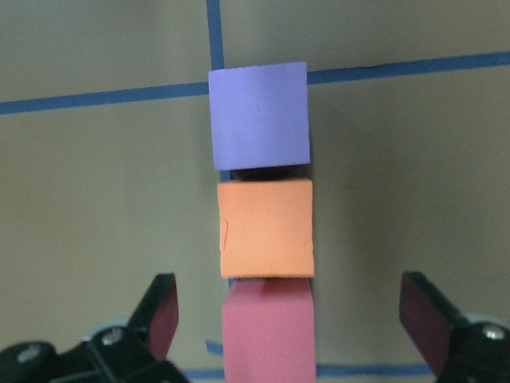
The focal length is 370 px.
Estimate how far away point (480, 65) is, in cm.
24.2
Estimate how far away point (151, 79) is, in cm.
25.7
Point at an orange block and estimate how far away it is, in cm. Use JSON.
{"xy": [266, 215], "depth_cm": 21.1}
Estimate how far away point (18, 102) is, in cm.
26.9
